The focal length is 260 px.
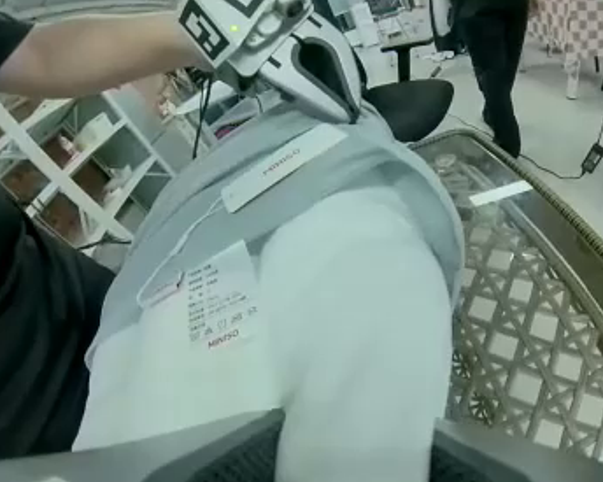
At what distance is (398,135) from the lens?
0.857 metres

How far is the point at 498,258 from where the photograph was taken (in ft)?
0.780

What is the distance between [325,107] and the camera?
25.1cm

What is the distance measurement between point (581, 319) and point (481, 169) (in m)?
0.247

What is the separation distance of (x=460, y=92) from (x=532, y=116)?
76.1 centimetres

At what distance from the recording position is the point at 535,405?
0.135 m

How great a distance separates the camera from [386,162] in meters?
0.184

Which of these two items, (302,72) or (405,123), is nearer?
(302,72)

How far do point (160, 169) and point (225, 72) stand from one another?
2728 millimetres

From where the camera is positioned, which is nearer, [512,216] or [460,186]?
[512,216]

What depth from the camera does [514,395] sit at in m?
0.150

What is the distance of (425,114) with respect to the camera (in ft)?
2.930

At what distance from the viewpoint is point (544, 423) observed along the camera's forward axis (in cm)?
12.3

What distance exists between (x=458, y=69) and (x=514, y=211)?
3.021 meters

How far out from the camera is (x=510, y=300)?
7.99 inches

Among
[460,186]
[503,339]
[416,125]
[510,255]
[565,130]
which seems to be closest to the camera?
[503,339]

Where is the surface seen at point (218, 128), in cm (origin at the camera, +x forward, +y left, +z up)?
(200.0, 64.4, 86.6)

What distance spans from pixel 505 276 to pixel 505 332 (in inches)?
2.50

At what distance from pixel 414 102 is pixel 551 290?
3.300 ft

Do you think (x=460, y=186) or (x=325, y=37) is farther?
(x=460, y=186)

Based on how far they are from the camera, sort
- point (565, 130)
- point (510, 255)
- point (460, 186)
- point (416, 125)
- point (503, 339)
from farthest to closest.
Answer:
1. point (565, 130)
2. point (416, 125)
3. point (460, 186)
4. point (510, 255)
5. point (503, 339)

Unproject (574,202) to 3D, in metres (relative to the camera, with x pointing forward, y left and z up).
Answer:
(0.832, -1.197, 0.228)

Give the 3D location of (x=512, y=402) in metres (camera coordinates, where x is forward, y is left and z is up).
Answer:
(0.147, -0.169, -0.127)
